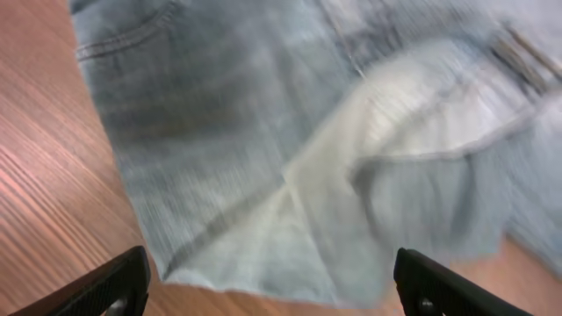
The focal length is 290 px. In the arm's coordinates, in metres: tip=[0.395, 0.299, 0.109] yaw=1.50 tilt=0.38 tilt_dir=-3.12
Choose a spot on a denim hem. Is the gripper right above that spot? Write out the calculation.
Denim hem: pixel (263, 219)
Where the gripper would land: (284, 197)
Gap right in the image ≈ -0.015 m
Gap up in the image ≈ -0.018 m
Image right, in the arm's axes = (cos(yaw), sin(yaw)) = (cos(1.50), sin(1.50)) = (0.071, 0.997)
Image up, in the arm's axes = (-sin(yaw), cos(yaw)) = (-0.997, 0.071)
Move = gap right · image right + gap up · image up = -0.015 · (0.071, 0.997) + (-0.018) · (-0.997, 0.071) = (0.017, -0.016) m
Target = tip + move = (0.395, 0.299) + (0.017, -0.016) = (0.412, 0.283) m
Length of the move = √(0.017² + (-0.016)²) = 0.023 m
Lined up (within 0.02 m)? 0.023 ≥ 0.02, so no
